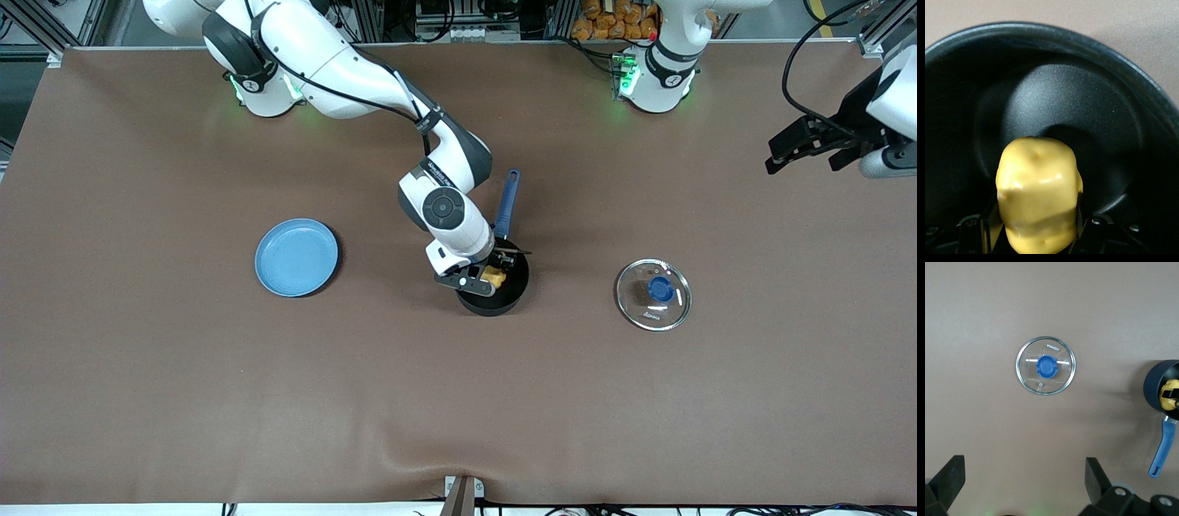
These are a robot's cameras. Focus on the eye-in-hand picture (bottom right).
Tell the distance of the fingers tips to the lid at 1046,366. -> 403mm
